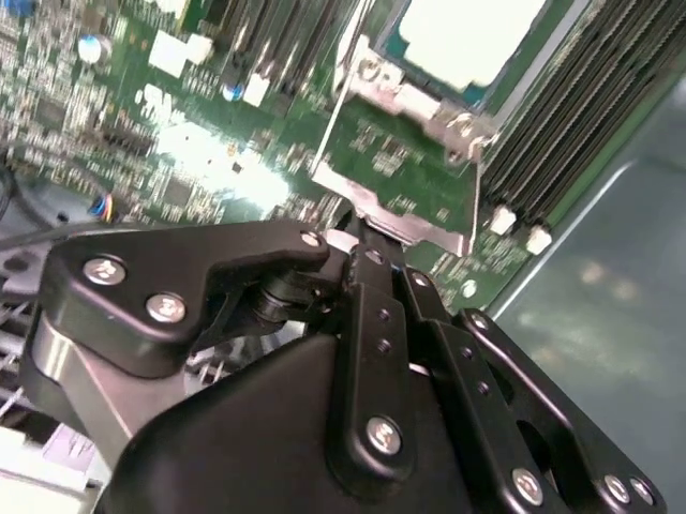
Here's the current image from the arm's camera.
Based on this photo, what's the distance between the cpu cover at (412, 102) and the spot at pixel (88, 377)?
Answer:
14.8 cm.
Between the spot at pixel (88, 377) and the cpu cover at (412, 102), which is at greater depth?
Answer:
The cpu cover at (412, 102).
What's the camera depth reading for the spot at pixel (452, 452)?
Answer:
7.6 cm.
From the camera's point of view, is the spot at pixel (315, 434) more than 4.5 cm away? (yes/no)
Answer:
Yes.
